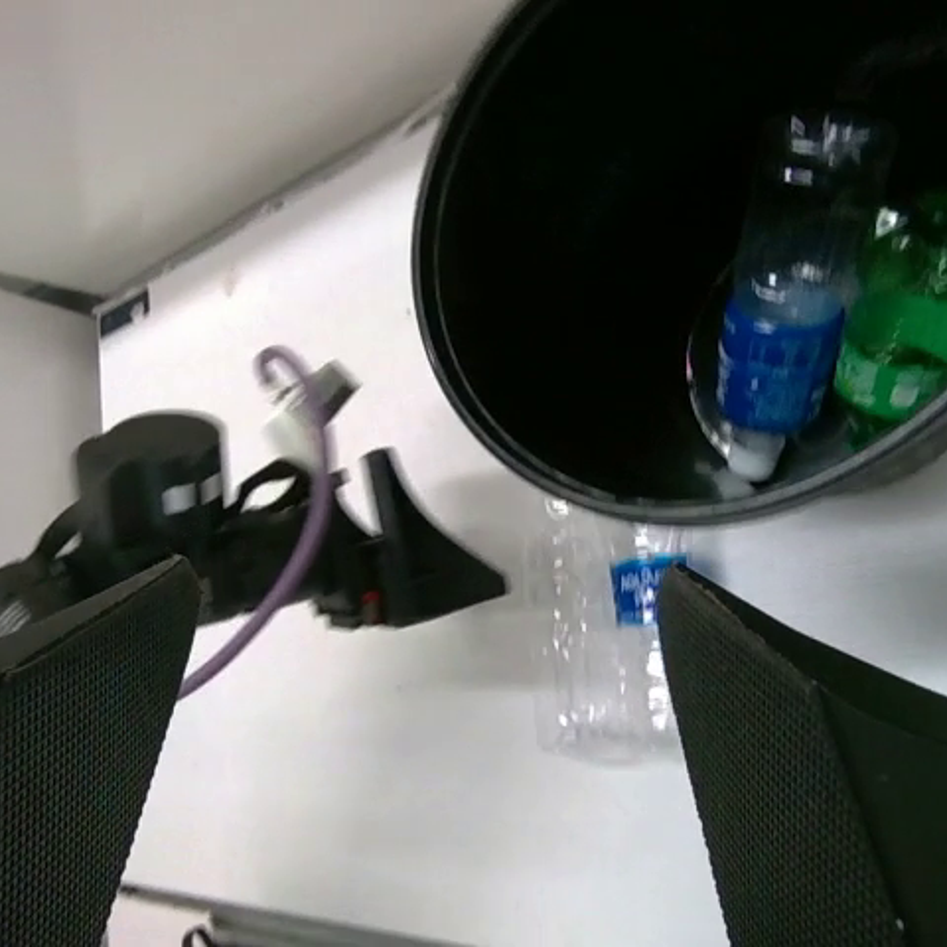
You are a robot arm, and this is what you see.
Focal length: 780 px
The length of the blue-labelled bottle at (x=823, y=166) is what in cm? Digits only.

21.3

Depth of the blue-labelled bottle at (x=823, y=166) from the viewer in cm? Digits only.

36.4

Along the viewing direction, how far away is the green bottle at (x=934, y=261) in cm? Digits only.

35.3

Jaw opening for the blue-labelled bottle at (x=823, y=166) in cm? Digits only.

5.8

